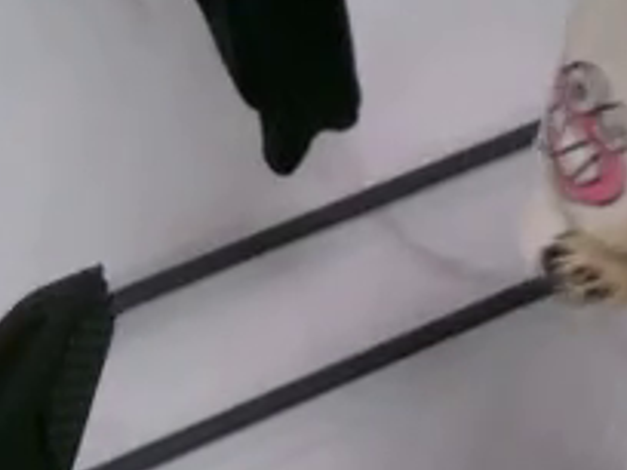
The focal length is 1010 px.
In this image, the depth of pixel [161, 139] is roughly 37.9 in.
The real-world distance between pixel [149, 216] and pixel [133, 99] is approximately 5.4 in.
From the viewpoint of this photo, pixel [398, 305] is 33.2 in away.
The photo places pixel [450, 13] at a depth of 39.8 in.
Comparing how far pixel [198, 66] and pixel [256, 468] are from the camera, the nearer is pixel [256, 468].
